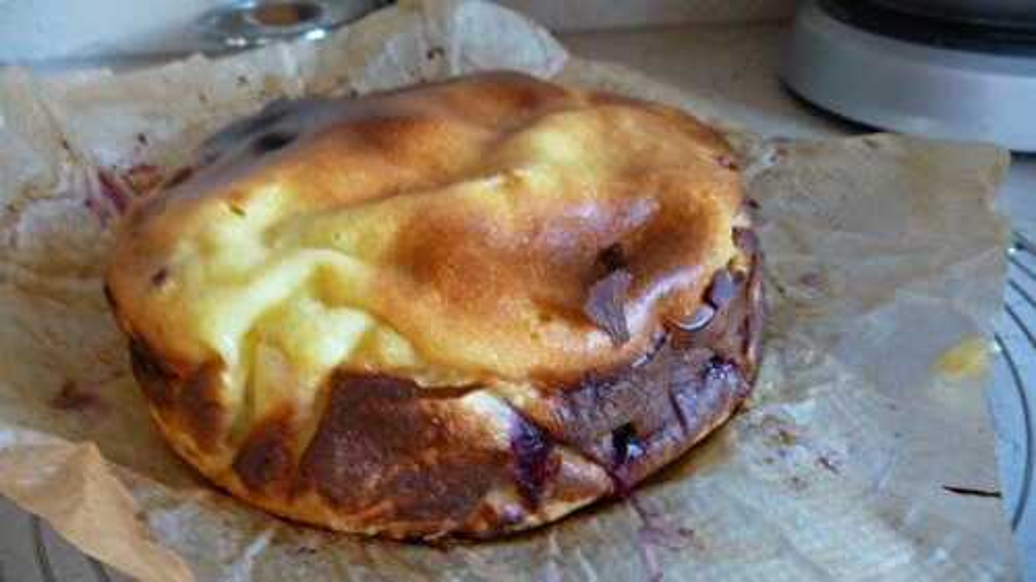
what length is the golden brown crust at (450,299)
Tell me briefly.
At its longest, the golden brown crust at (450,299) measures roughly 20.0 centimetres.

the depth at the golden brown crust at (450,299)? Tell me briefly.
The golden brown crust at (450,299) sits 57.5 centimetres from the camera.

